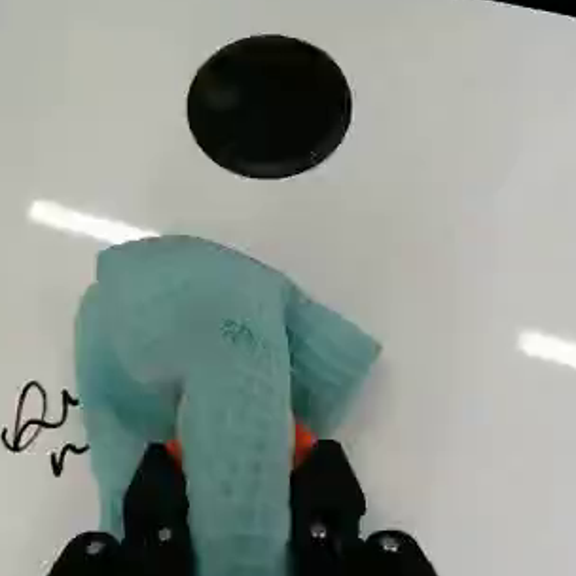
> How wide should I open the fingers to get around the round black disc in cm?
8.9 centimeters
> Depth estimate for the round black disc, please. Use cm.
24.8 centimeters
